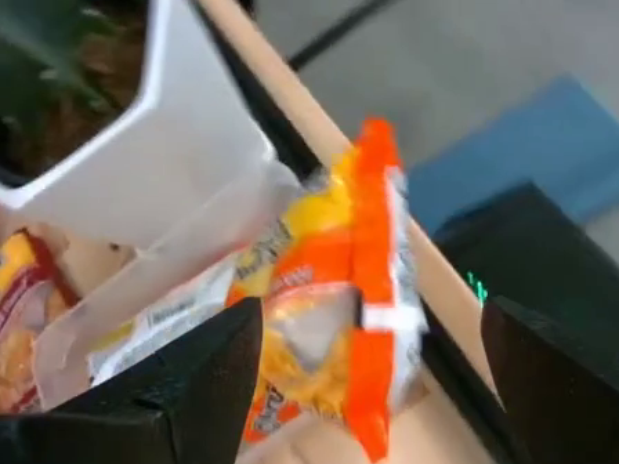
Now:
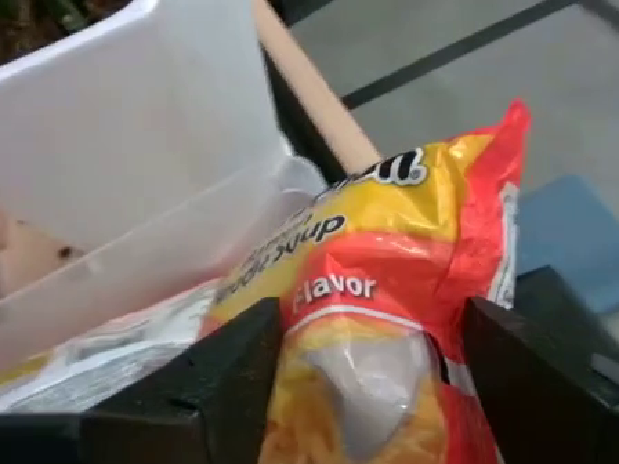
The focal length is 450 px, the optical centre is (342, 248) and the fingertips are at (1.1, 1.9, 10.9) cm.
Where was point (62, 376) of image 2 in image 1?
[147, 336]
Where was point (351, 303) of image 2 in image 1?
[298, 286]
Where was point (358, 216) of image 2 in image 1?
[300, 224]
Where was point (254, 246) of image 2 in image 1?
[258, 232]
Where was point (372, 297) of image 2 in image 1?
[310, 278]
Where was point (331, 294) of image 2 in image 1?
[287, 284]
